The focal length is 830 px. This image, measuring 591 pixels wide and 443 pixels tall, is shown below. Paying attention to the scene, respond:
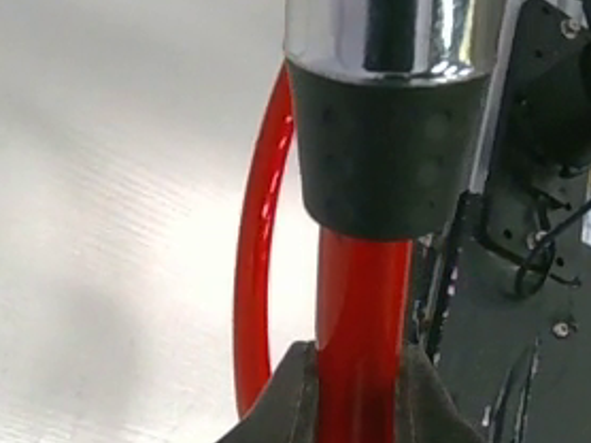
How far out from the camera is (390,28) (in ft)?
0.289

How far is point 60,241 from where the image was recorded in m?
0.375

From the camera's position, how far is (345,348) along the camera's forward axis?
11.6cm

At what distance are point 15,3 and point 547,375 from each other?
33.9 centimetres

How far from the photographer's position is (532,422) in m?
0.443

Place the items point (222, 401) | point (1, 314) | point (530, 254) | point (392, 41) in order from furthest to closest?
point (530, 254), point (222, 401), point (1, 314), point (392, 41)

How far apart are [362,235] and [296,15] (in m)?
0.028

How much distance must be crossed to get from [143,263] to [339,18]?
309mm

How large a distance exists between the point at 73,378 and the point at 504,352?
232 mm

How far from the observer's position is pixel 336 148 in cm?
9.7

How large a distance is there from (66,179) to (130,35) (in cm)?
8.8

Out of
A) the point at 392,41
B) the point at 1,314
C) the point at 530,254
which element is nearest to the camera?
the point at 392,41

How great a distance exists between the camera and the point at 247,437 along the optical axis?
0.321 feet

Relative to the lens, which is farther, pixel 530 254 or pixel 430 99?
pixel 530 254

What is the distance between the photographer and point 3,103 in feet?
1.266

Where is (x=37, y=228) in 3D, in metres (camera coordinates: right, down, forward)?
(-0.112, 0.004, 0.372)

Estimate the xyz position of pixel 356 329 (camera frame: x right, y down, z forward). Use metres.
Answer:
(0.009, 0.015, 0.114)

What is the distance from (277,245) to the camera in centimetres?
42.0

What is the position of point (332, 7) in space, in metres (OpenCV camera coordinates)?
(0.004, -0.023, 0.089)

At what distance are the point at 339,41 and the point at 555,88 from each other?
42.5 cm

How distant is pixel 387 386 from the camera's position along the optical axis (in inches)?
4.77

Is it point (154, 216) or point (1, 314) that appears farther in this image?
point (154, 216)
